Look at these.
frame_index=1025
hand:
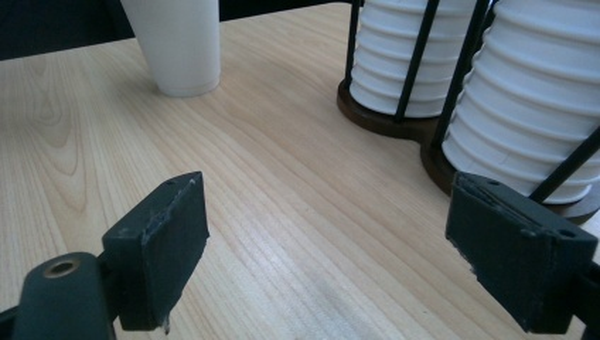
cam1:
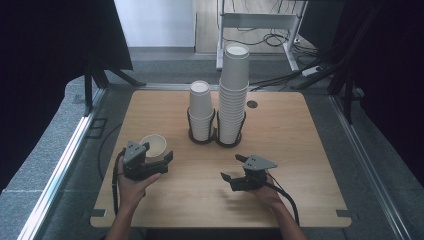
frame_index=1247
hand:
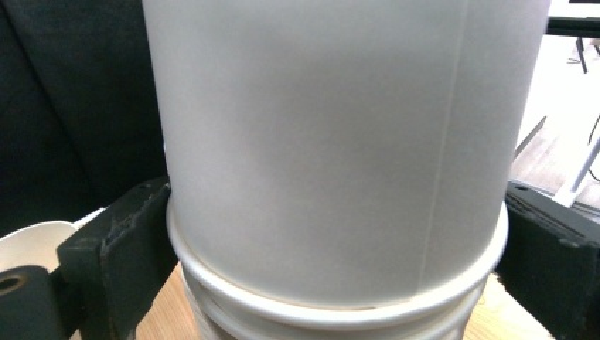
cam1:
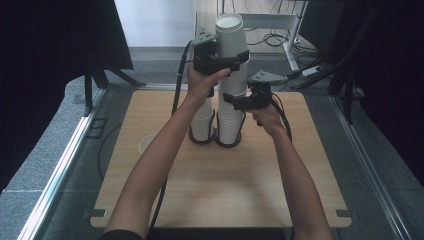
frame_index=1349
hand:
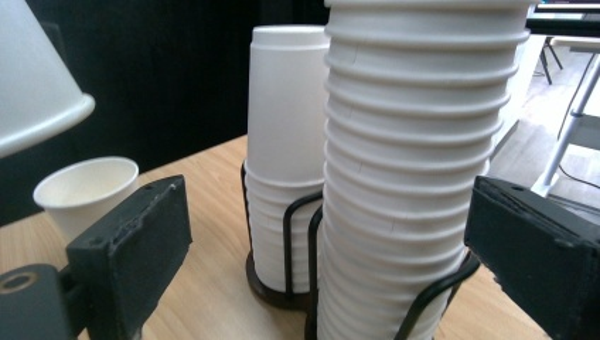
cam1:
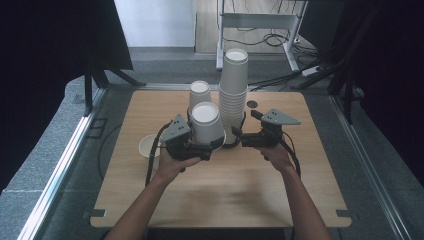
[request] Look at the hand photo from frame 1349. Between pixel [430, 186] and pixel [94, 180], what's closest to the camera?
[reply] Pixel [430, 186]
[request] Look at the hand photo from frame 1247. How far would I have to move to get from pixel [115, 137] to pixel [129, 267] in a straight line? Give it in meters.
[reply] 1.224 m
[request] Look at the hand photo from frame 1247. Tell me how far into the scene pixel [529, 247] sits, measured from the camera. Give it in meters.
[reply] 0.070 m
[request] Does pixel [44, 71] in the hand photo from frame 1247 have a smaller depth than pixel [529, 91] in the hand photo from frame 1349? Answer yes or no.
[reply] Yes
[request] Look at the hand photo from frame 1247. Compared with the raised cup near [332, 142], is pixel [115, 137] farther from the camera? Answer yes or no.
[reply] Yes
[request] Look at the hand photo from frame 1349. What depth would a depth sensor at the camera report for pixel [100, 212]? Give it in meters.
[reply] 0.276 m
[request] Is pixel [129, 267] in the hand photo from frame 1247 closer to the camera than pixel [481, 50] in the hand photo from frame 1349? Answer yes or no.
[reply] Yes
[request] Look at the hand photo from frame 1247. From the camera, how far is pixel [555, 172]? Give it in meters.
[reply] 1.539 m
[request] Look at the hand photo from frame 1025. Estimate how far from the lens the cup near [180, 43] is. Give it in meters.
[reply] 0.253 m
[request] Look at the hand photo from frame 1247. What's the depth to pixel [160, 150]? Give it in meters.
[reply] 1.220 m
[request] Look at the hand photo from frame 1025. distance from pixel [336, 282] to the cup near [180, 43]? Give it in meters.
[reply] 0.223 m
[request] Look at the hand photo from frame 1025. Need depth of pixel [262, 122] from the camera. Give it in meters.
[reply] 0.255 m
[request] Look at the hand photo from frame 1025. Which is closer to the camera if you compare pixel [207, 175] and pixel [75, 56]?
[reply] Pixel [207, 175]
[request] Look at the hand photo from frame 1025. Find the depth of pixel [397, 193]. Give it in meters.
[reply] 0.194 m
